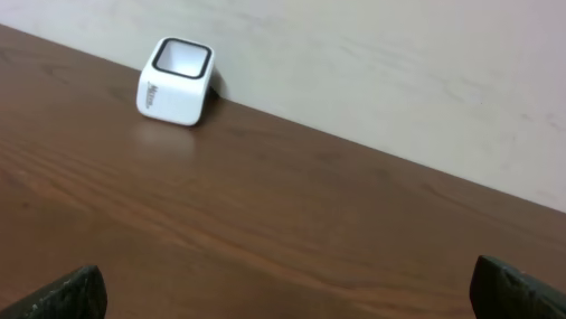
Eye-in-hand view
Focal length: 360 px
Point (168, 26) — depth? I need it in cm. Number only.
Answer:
59.7
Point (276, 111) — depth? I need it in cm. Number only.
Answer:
62.8
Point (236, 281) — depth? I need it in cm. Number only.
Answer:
30.5
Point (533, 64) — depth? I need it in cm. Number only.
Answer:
52.5
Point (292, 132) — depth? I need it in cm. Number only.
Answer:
58.8
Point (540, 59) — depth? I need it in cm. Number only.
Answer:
52.1
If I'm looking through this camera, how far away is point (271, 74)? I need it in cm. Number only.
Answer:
60.1
